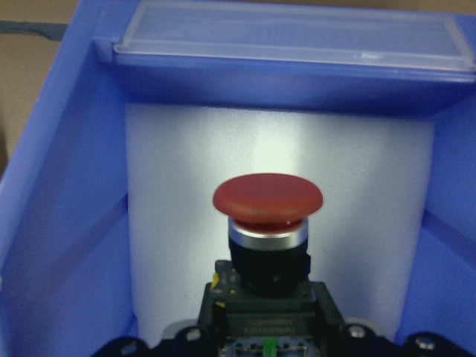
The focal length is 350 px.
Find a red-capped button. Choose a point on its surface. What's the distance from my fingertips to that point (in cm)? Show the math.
Where the fingertips would meet: pixel (264, 303), depth ~ 16.0 cm
Red-capped button: pixel (263, 201), depth ~ 12.9 cm
Ahead = object depth - fingertip depth = 12.9 - 16.0 = -3.1 cm
Right of the fingertips ~ -0.3 cm
Down from the fingertips ~ -4.9 cm
Distance = sqrt(ahead**2 + right**2 + down**2) = sqrt((-3.1)**2 + (-0.3)**2 + (-4.9)**2) = 5.8 cm
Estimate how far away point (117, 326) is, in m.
0.198
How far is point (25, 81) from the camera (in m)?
0.217
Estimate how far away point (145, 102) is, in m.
0.191
